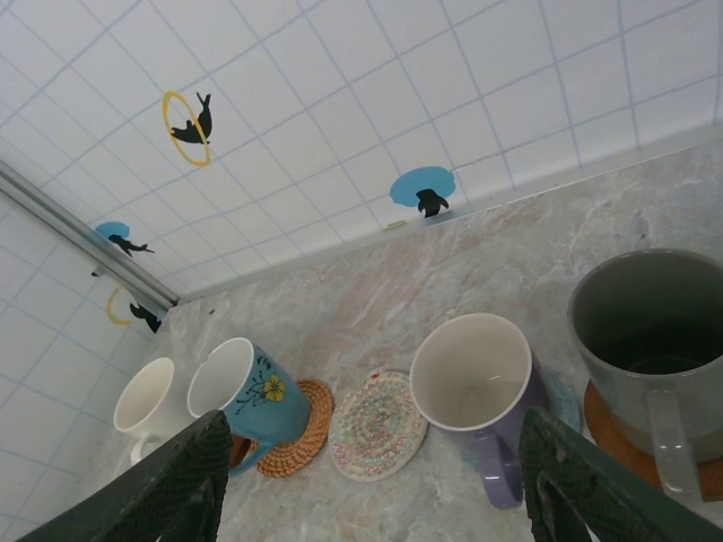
distance gripper fingertips→the blue flowered cup at pixel (267, 411)? A rough figure will do. Answer: About 336 mm
Looking at the image, is the purple mug at pixel (476, 381) situated on the gripper's left or right? Answer: Right
Approach-axis distance from fingertips to the purple mug at pixel (476, 381), please. A rough figure will do. Answer: About 219 mm
Are my finger tips less than 150 mm off from the pastel woven coaster at pixel (377, 429)? Answer: No
Should the end effector go left or right so it's aligned with the grey mug at pixel (646, 309)? Answer: Right
